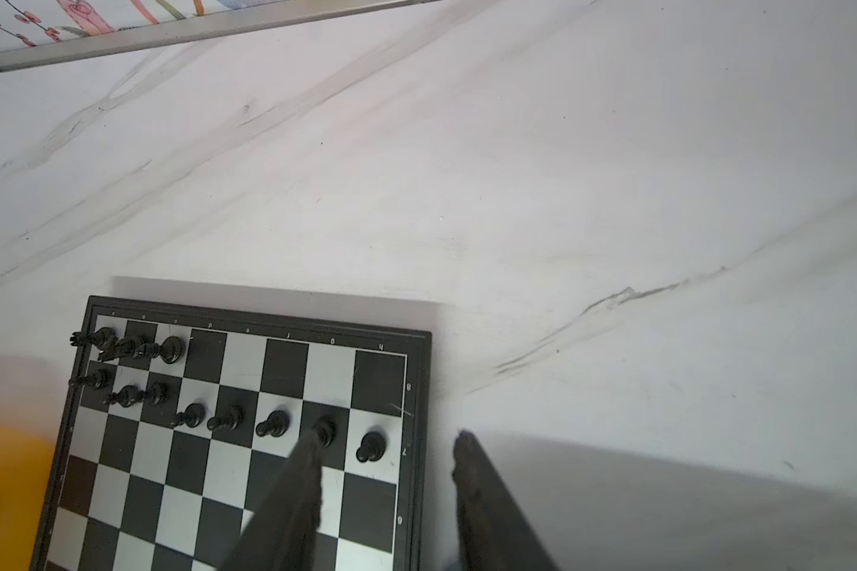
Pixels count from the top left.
Input: Splitting the image down the middle and listing items per half, on which half's list, right or left, does the black pawn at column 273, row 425 not appear?
A: left B: right
Output: B
Input: After a left-right mirror of this image, would the black pawn sit in the left or right half?
A: left B: right
Output: B
Input: Which half of the picture (left or right) would you mask so that the part of the board at column 155, row 489 disappears?
A: right B: left
Output: B
